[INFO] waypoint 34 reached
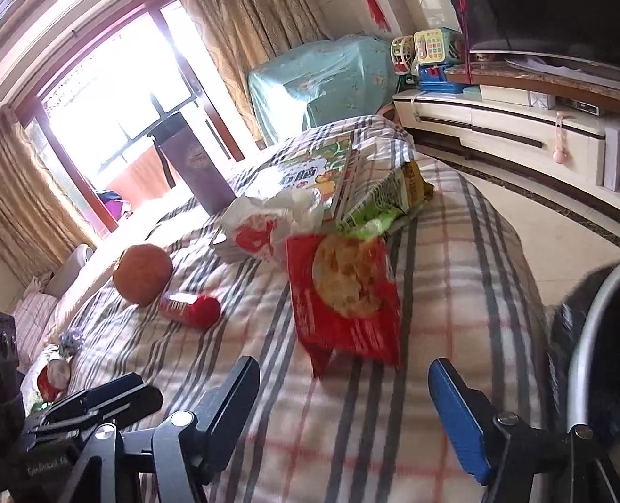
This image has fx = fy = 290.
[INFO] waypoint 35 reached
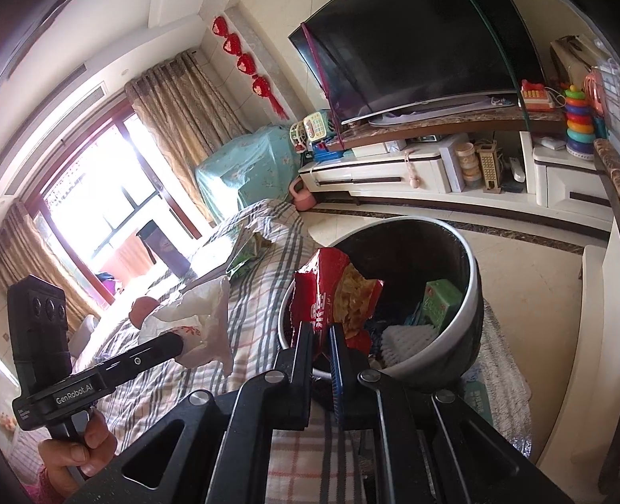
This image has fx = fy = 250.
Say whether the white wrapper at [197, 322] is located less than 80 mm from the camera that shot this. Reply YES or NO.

NO

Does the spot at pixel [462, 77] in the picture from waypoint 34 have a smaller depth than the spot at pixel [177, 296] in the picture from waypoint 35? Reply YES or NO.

NO

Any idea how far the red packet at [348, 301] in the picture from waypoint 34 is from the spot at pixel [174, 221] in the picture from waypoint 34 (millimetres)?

About 558 mm

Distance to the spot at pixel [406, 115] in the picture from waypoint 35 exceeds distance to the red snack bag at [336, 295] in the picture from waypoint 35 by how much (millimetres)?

About 868 mm

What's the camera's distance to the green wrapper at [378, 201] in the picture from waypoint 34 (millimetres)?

About 239 mm

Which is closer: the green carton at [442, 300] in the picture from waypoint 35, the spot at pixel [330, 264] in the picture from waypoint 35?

The spot at pixel [330, 264] in the picture from waypoint 35

